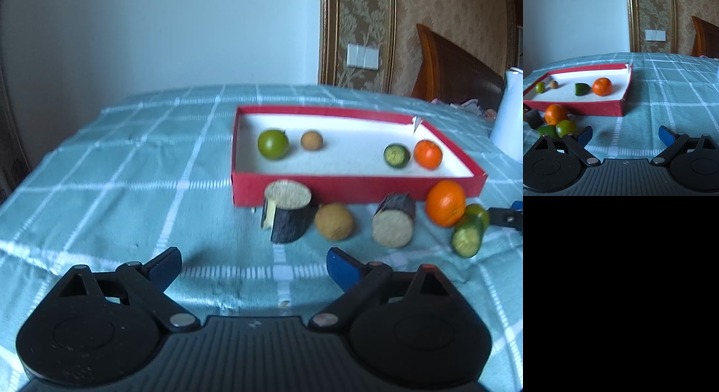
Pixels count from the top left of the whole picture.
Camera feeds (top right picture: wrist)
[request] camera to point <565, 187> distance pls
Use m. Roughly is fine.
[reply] Estimated at 0.03 metres.
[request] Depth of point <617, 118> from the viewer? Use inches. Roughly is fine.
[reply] It's about 7 inches away.
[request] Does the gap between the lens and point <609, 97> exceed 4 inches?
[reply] yes
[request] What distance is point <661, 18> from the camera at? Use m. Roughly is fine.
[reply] Its depth is about 0.68 metres.
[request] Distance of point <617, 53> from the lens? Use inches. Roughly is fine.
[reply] It's 24 inches away.
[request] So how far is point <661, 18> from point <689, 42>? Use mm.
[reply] roughly 391 millimetres
